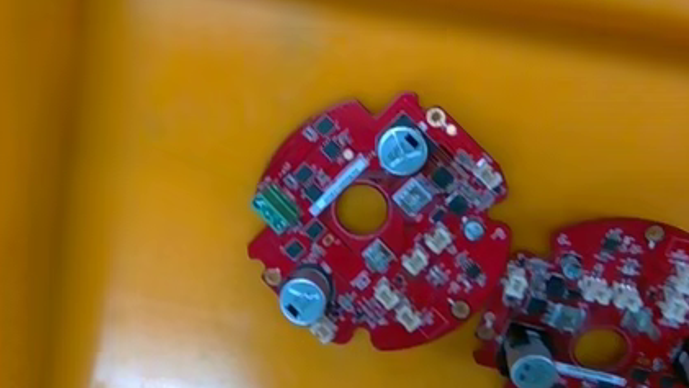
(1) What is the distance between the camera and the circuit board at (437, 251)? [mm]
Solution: around 225 mm
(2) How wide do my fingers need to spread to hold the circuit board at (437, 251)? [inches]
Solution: around 3.5 in
